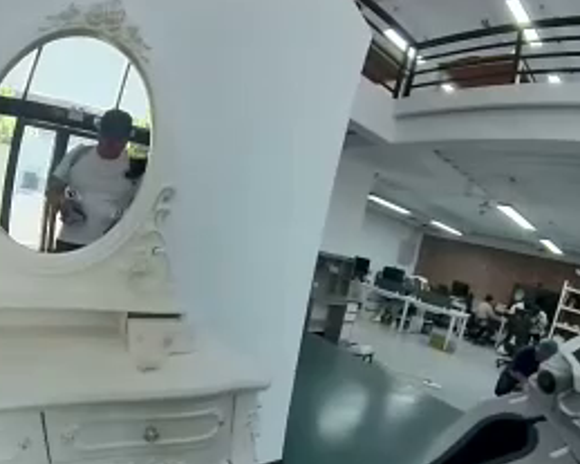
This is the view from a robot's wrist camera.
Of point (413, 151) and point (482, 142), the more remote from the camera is point (413, 151).
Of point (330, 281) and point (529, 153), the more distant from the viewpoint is point (330, 281).
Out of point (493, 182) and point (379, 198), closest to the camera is point (493, 182).
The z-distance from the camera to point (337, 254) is 5.06 meters.
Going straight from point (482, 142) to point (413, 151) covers 1.27 meters.
